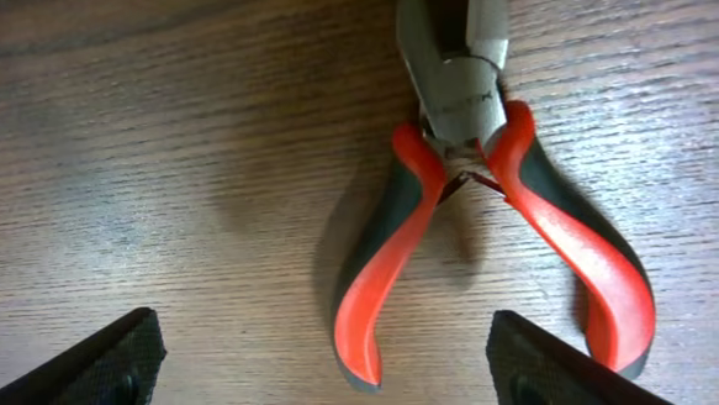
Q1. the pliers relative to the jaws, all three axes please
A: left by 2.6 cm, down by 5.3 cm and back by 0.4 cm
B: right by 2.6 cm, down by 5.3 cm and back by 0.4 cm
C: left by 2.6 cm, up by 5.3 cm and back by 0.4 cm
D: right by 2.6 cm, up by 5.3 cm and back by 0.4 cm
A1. D

